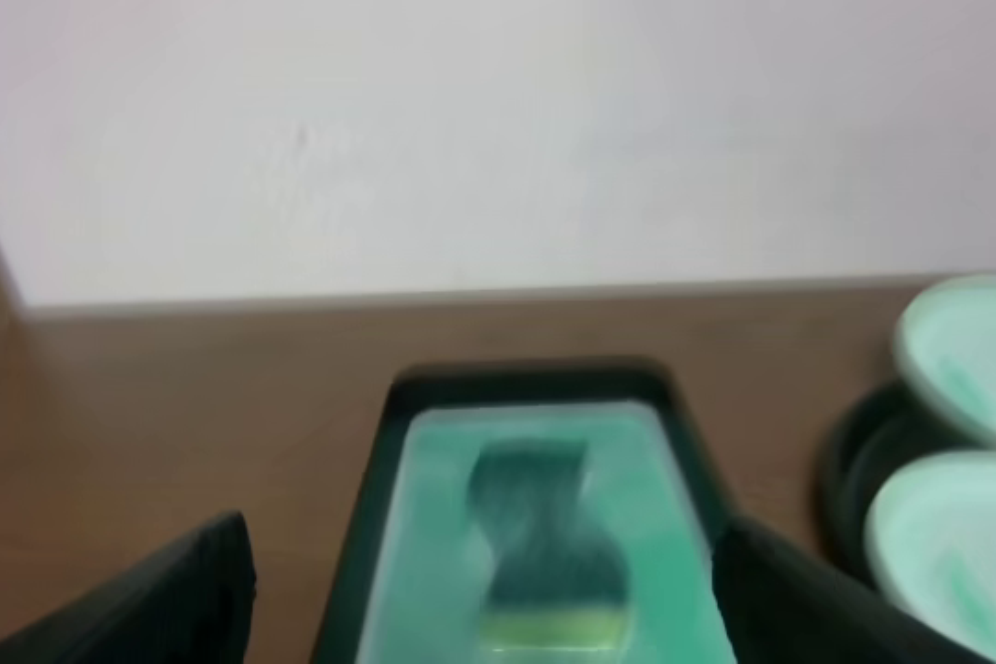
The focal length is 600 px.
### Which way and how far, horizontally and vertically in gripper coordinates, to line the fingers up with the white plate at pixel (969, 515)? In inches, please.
right by 10.2 inches / down by 6.1 inches

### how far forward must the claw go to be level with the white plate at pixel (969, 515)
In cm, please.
~17.2 centimetres

